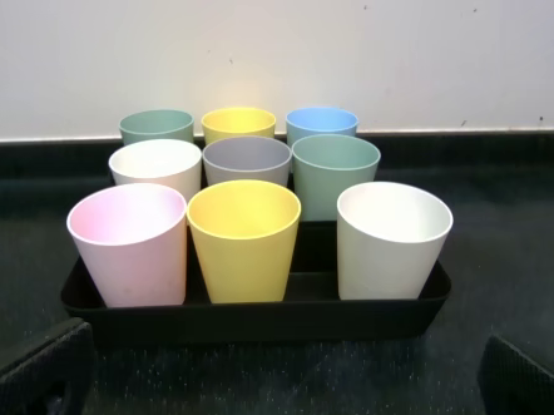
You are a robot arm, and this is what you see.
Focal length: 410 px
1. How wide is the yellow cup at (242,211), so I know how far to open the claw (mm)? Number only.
64
